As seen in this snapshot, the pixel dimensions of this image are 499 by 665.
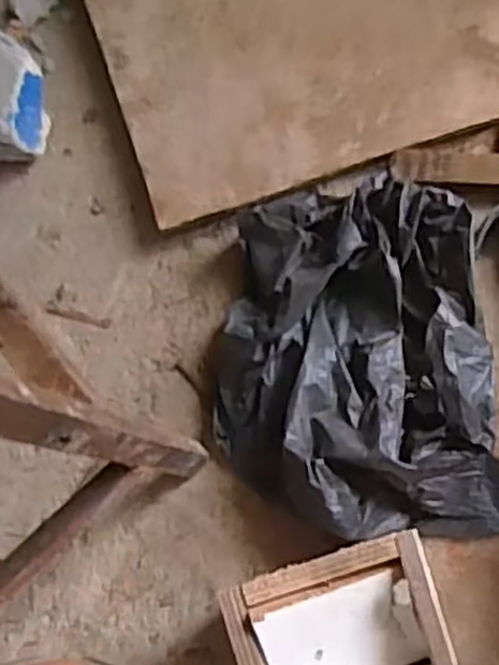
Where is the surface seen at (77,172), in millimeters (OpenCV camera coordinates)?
(-161, -149, 833)

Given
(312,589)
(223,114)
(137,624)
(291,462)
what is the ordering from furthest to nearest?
(223,114) → (137,624) → (291,462) → (312,589)

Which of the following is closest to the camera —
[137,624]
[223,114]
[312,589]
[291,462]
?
[312,589]

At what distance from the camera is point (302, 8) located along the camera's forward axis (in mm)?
788

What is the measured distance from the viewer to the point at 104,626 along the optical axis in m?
0.716

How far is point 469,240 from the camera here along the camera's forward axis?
679 millimetres

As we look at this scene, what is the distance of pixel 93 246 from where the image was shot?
2.650ft

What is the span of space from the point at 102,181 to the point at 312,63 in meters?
0.230

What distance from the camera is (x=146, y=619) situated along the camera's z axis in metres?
0.707

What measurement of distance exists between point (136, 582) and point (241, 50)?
503 mm

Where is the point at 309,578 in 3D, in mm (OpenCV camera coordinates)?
(45, 188, 579)

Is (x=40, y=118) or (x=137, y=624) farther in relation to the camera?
(x=40, y=118)

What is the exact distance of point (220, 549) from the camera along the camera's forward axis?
70.1cm

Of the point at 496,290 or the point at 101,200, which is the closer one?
the point at 496,290

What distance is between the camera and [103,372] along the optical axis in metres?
0.779

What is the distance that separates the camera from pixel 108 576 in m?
0.725

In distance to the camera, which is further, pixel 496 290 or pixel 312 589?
pixel 496 290

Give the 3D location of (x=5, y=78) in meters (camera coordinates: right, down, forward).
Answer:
(-0.209, -0.217, 0.784)

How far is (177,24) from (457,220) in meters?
0.331

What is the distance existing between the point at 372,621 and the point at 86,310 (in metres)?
0.407

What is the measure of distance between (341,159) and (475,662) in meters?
0.465

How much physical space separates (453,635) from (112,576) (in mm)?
317

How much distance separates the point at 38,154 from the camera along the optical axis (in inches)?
32.90
